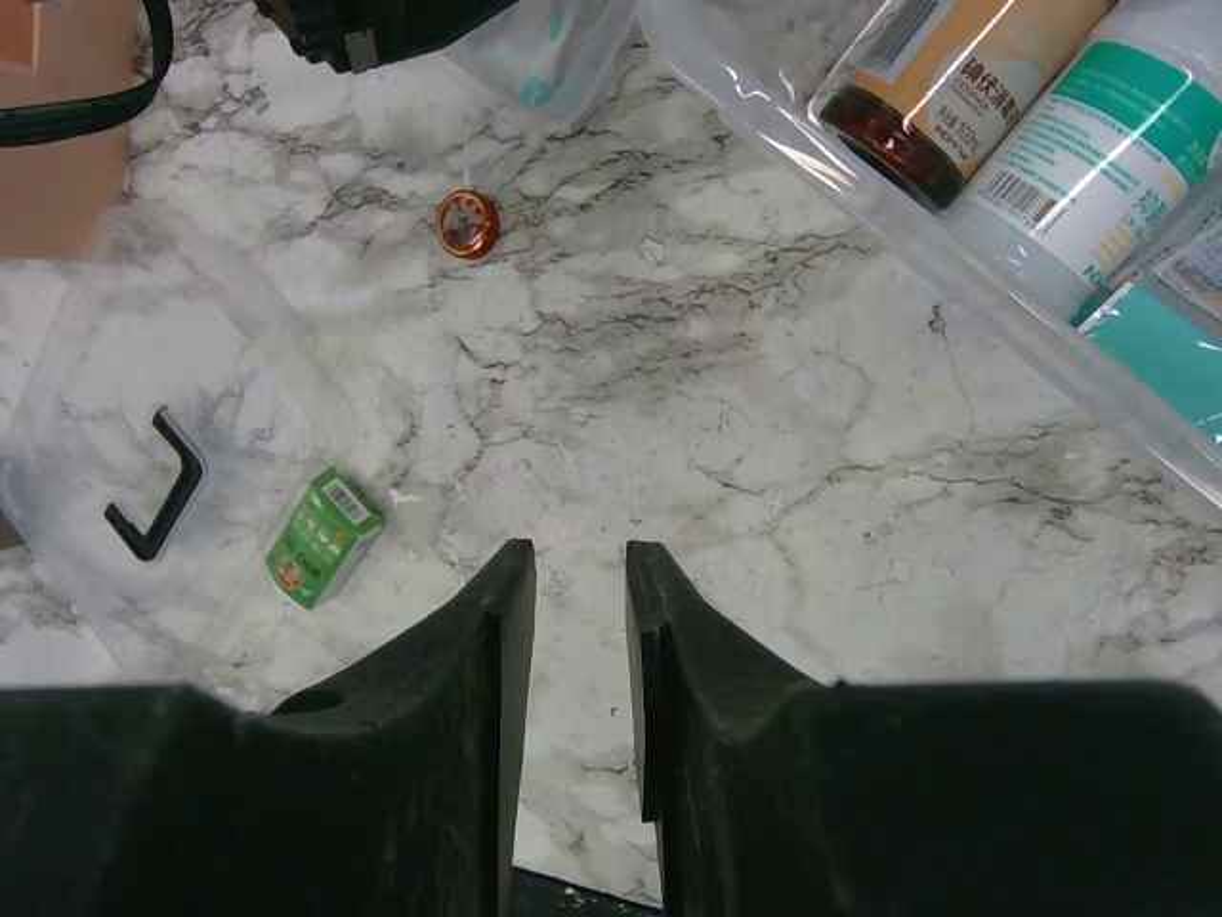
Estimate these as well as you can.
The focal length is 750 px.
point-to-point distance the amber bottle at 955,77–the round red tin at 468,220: 7 inches
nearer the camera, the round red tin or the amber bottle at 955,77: the amber bottle
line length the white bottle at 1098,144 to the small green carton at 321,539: 12 inches
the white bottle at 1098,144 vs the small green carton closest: the white bottle
